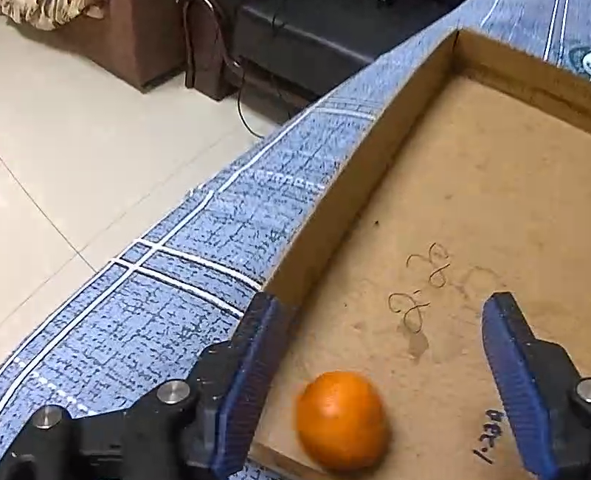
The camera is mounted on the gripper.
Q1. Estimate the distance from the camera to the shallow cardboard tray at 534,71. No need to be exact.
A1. 273 mm

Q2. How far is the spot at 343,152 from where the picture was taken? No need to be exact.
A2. 249 mm

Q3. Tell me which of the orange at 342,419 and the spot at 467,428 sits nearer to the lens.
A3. The orange at 342,419

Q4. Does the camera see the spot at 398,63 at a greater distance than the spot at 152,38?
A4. No

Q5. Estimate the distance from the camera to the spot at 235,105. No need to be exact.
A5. 1468 mm

